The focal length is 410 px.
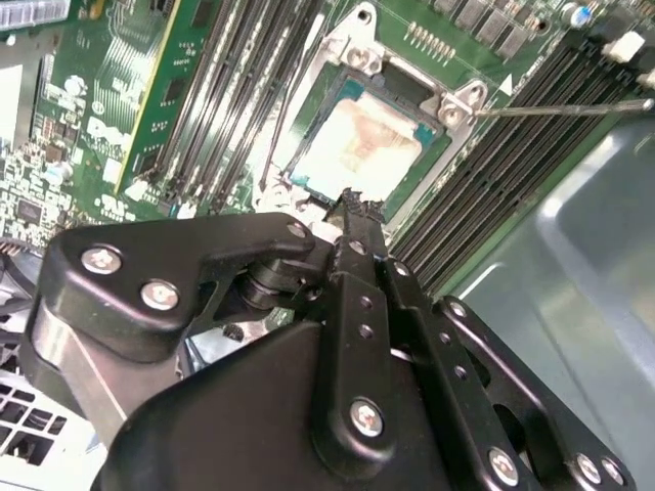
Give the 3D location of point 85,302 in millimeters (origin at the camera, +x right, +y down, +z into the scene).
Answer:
(-38, 9, 64)

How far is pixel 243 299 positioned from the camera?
10.8cm

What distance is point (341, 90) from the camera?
0.166m

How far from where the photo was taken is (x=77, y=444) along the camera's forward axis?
224mm

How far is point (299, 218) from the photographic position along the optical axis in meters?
0.199

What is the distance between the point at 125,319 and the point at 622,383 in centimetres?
15.0

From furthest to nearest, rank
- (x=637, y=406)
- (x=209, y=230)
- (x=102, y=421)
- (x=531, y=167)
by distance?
1. (x=531, y=167)
2. (x=637, y=406)
3. (x=209, y=230)
4. (x=102, y=421)

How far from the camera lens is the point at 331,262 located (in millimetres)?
115

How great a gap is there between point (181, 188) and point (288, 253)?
10.5 cm

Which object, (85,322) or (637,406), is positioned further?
(637,406)

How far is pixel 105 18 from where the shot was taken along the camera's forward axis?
6.18 inches

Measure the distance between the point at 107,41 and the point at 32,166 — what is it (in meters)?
0.077

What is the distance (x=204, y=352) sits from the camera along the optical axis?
285mm

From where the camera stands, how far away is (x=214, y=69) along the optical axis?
0.540 ft

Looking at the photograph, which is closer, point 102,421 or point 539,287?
point 102,421

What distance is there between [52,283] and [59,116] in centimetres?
15.1

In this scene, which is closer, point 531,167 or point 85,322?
point 85,322

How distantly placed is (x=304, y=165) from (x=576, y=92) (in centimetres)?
11.9

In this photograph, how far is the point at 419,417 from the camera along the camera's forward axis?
0.253 feet

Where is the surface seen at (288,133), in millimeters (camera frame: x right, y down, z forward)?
(-17, -49, 180)

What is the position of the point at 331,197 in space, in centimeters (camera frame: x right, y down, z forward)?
(0.3, -2.2, 19.2)

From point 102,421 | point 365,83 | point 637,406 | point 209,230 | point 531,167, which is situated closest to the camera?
point 102,421

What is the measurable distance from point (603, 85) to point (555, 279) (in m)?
0.082
